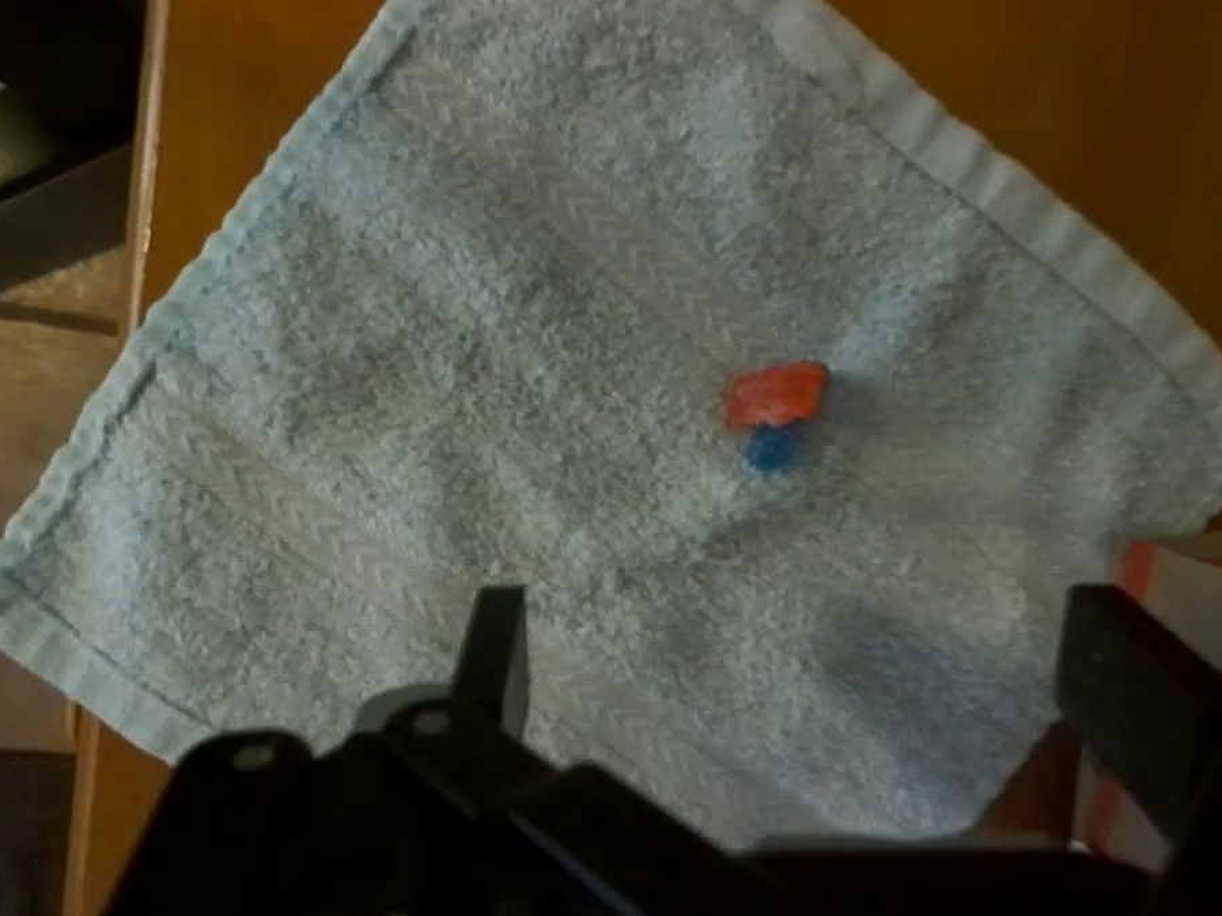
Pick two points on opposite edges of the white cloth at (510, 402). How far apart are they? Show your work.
Physical size ≈ 23.6 cm
Opposite edges: (242, 196), (1005, 782)
Apparent size = √((1005 − 242)² + (782 − 196)²) = 962 px
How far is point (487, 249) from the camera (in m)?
0.22
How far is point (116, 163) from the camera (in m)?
1.06
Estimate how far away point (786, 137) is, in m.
0.23
